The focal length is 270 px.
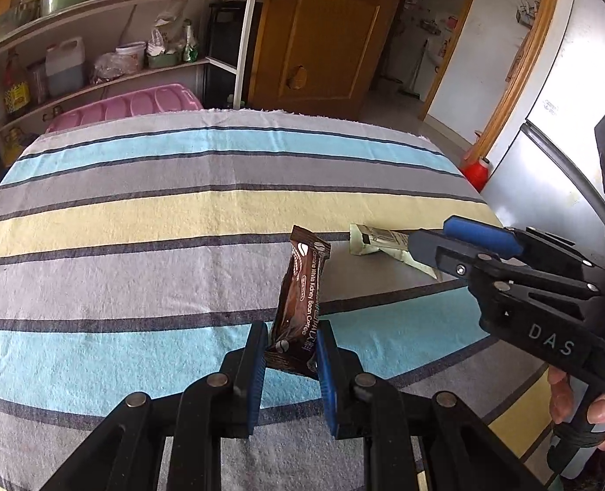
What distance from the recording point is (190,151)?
21.6cm

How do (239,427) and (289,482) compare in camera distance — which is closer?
(239,427)

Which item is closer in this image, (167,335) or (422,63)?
(167,335)

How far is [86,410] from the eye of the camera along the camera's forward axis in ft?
0.253

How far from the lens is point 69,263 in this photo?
0.400 feet

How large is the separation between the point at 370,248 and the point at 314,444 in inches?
4.84

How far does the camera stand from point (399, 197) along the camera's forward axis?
23.8cm

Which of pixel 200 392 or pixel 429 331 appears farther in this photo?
pixel 429 331

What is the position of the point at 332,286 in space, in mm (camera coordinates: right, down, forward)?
(18, 24, 157)

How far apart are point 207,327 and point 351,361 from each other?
0.073m

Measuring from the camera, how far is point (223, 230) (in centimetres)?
16.5

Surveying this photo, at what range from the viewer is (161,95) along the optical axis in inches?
28.44

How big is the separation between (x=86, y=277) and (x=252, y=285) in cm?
10.3

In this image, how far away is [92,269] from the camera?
4.90 inches

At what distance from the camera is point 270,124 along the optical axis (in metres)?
0.276

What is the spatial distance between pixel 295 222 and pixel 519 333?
0.149 meters

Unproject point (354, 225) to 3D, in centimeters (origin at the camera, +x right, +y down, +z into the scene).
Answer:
(3.5, -1.4, 18.2)
